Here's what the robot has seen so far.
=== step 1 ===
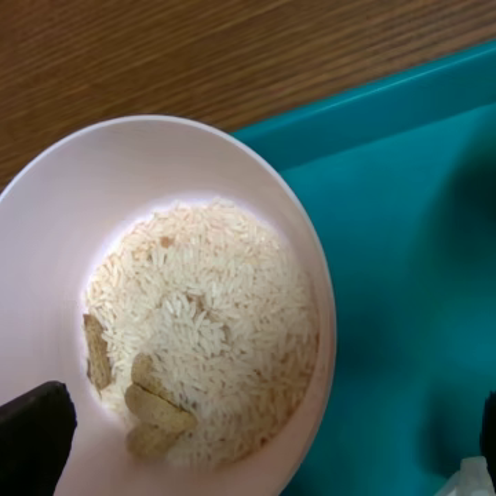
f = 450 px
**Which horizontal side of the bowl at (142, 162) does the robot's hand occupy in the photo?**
right

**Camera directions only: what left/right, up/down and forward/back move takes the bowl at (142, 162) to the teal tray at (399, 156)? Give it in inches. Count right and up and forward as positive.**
3, 0, 0

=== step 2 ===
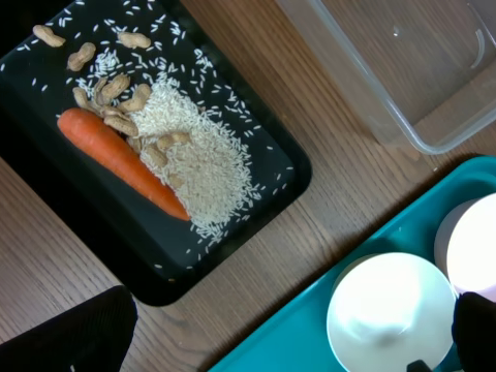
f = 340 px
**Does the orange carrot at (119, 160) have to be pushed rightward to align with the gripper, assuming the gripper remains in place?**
Yes.

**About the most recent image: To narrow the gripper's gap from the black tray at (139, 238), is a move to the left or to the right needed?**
left

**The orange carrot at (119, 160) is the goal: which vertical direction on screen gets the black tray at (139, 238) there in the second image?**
up

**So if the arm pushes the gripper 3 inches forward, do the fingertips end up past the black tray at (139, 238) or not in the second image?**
No.

